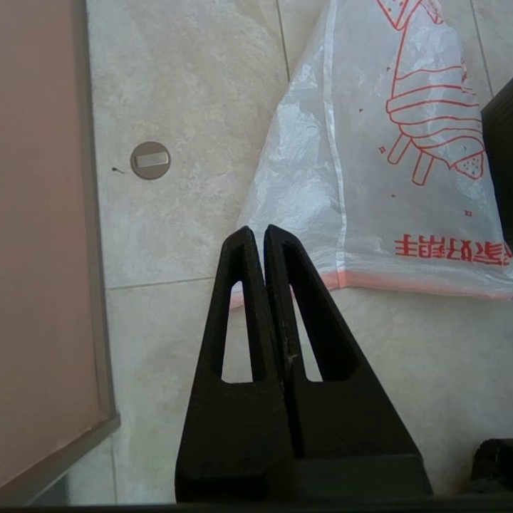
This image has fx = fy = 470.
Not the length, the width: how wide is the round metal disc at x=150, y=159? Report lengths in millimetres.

58 mm.

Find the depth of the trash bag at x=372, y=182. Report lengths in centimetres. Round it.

57 cm.

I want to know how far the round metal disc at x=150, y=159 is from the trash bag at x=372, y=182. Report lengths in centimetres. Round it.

32 cm.

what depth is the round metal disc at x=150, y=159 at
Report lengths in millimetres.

697 mm.

